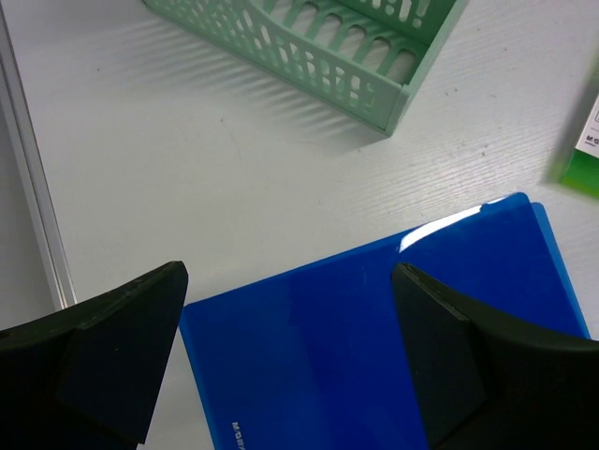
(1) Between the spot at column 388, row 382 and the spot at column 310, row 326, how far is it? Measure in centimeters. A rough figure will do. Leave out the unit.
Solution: 8
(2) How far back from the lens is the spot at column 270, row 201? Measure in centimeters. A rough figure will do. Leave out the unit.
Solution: 32
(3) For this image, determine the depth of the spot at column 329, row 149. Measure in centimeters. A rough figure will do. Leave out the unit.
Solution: 31
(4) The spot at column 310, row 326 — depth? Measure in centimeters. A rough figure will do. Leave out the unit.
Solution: 31
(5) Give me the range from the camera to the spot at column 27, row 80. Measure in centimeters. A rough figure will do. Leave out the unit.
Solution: 35
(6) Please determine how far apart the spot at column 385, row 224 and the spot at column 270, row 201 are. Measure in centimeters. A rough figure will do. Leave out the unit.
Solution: 10
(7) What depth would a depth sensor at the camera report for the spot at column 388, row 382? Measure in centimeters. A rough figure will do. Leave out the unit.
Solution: 30
